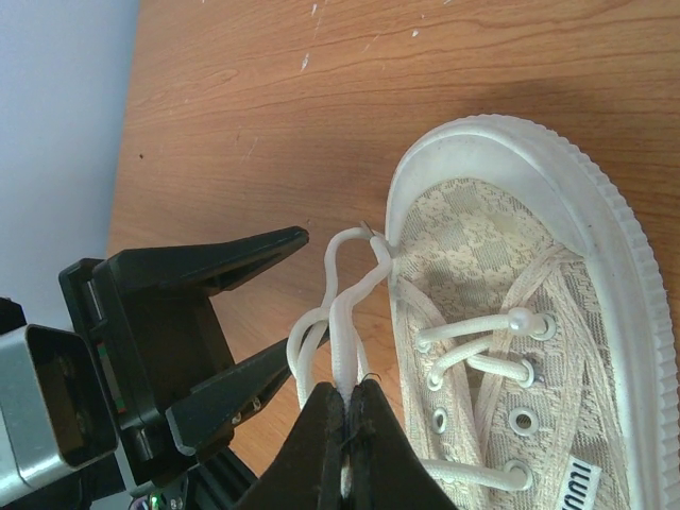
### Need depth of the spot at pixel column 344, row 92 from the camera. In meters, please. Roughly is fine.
0.28 m from the camera.

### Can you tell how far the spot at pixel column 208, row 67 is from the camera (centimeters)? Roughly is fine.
The depth is 42 cm.

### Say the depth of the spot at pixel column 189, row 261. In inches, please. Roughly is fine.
7 in or so.

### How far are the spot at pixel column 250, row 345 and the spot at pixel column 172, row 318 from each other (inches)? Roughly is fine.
I get 6 in.

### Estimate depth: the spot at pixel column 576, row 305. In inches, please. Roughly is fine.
Approximately 5 in.

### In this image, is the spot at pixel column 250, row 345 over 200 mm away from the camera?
Yep.

